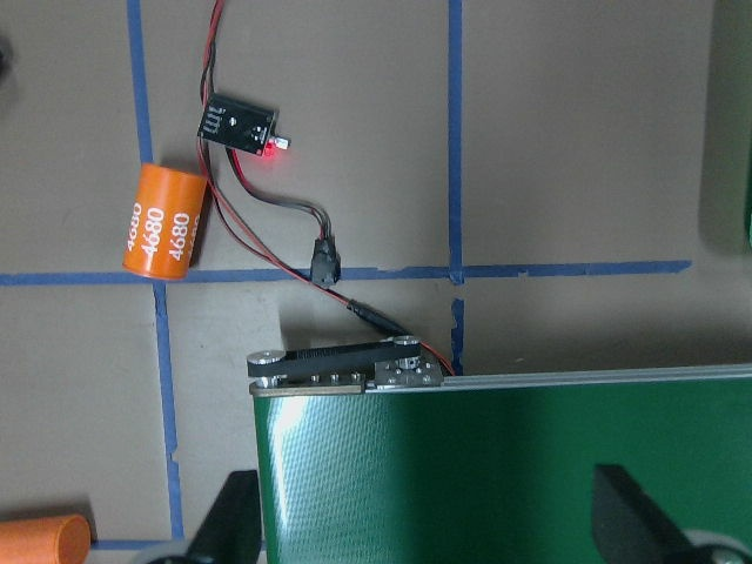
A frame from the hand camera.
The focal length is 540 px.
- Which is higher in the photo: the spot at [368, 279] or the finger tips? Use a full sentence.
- The spot at [368, 279] is higher in the photo.
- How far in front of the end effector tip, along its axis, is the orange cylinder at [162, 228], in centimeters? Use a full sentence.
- Along the tool axis, the orange cylinder at [162, 228] sits beyond the tool tip by 25.0 cm.
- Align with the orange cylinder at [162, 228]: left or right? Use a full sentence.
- Measured against the claw, the orange cylinder at [162, 228] lies left.
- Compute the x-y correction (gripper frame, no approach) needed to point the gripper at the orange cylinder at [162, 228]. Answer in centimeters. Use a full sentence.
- In the gripper's own frame, pointing the fingers straight at the orange cylinder at [162, 228] calls for a shift of 17.4 cm to the left and 7.1 cm up.
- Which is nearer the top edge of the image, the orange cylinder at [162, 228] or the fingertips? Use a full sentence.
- The orange cylinder at [162, 228] is closer to the top edge than the fingertips.
